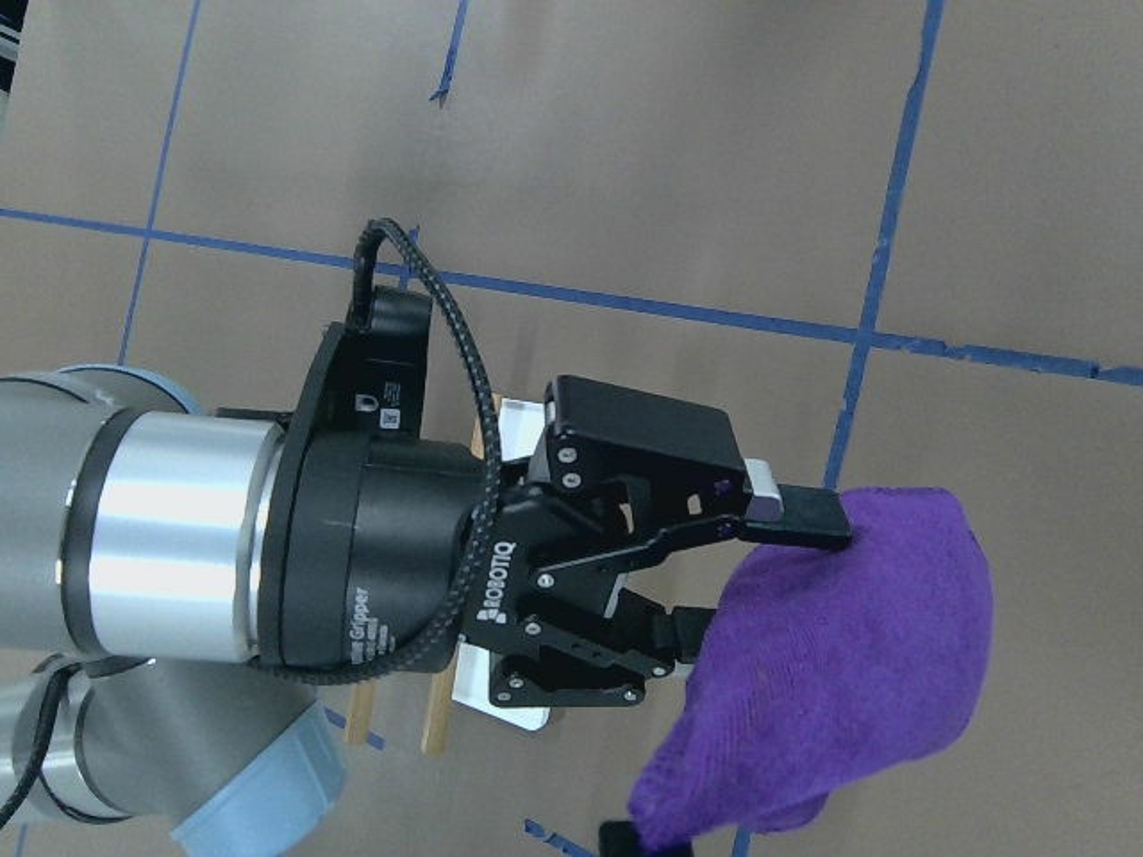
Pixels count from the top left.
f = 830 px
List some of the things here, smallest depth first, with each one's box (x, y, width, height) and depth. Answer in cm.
wooden stick: [345, 680, 34, 65], 55.2 cm
wooden stick: [421, 395, 81, 360], 55.6 cm

